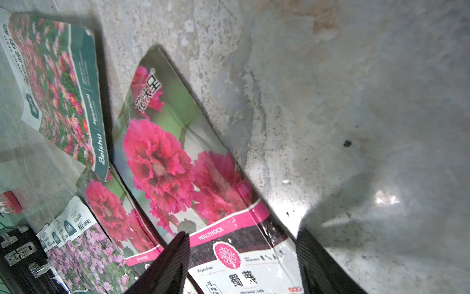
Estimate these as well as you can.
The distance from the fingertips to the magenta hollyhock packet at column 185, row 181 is 52 mm.
